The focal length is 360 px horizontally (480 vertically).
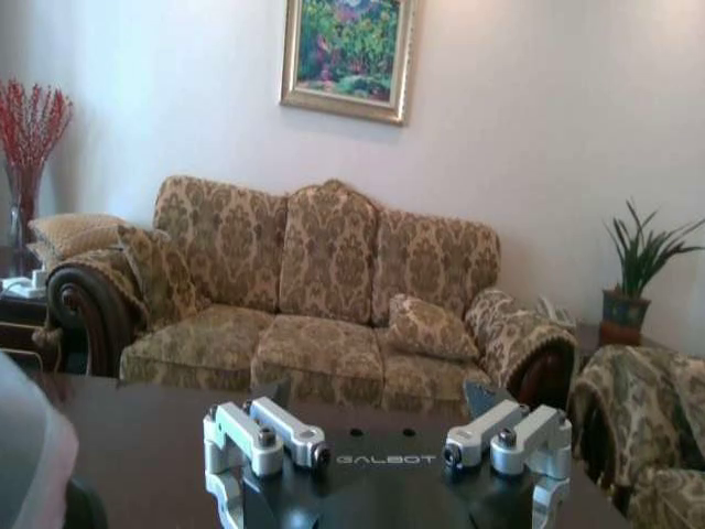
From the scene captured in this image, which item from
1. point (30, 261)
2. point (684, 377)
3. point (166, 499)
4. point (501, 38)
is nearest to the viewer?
point (166, 499)

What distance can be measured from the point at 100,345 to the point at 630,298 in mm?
2862

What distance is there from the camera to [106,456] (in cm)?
80.3

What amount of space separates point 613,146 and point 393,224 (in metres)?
1.583

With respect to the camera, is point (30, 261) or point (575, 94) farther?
point (575, 94)

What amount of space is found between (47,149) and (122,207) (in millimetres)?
449

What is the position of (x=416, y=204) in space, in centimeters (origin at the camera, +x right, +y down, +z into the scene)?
(40.4, -32.1, 235.9)

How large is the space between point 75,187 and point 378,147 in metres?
1.936

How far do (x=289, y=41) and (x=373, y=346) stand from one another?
148.8cm

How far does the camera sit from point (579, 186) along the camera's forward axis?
239.6 cm

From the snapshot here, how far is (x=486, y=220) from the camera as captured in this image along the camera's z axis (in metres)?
2.384

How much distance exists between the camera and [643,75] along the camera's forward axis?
2341 mm

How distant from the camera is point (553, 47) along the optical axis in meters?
2.291

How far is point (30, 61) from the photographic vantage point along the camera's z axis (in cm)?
216.9

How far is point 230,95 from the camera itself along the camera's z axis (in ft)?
7.354

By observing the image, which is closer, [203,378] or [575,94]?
[203,378]

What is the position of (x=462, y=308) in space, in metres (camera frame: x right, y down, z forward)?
(0.619, 0.168, 2.079)

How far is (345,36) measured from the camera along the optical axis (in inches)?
87.02

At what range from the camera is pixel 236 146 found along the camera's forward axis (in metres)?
2.275

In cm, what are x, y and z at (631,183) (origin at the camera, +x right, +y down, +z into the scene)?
(187.7, -43.7, 241.2)

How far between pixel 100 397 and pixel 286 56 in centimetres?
176.3

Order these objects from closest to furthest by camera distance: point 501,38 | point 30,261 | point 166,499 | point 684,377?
point 166,499 < point 684,377 < point 30,261 < point 501,38

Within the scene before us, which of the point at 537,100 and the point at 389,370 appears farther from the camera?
the point at 537,100
